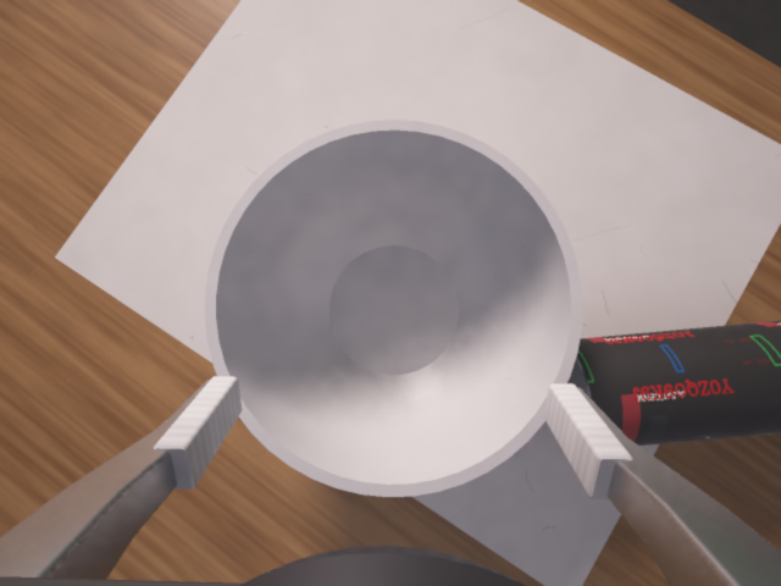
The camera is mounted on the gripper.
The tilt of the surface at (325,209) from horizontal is 57 deg.
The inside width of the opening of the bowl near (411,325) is 144 mm.
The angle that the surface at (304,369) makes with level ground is 47 deg.
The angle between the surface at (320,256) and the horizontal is 41 deg.
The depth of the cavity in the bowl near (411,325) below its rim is 66 mm.
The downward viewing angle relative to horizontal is 84 deg.
